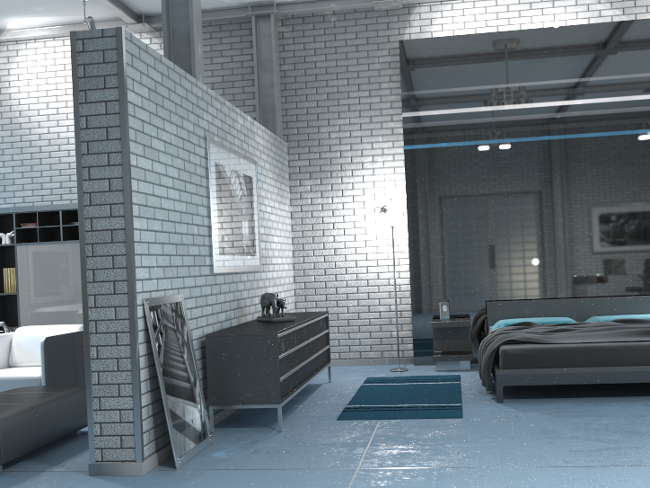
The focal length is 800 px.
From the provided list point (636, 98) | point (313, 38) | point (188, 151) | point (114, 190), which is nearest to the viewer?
point (114, 190)

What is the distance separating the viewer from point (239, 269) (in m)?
6.58

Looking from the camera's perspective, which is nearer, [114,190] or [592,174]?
[114,190]

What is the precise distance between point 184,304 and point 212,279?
0.71m

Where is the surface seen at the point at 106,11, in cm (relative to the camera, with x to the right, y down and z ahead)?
(-238, -254, 879)

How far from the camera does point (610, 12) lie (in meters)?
8.40

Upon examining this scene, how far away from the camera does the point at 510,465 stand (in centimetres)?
425

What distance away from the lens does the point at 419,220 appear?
853 centimetres

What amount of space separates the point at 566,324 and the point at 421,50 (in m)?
3.33

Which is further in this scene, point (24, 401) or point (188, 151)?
point (188, 151)

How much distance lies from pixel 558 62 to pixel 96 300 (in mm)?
5800

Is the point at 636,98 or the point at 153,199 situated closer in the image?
the point at 153,199

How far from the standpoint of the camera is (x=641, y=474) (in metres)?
3.93

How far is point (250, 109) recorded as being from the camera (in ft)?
29.6

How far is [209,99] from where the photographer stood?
6079 millimetres

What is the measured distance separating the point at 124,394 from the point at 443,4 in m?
5.96

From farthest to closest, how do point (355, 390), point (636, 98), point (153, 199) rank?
1. point (636, 98)
2. point (355, 390)
3. point (153, 199)

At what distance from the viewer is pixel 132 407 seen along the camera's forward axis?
4437mm

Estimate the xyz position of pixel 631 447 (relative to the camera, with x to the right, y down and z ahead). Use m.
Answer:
(1.75, 1.16, 4.51)

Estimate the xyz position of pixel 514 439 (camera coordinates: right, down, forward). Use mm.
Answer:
(1161, 1197, 4825)

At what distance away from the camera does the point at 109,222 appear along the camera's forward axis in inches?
176

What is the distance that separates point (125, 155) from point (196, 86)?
4.79 feet

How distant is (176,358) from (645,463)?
274 centimetres
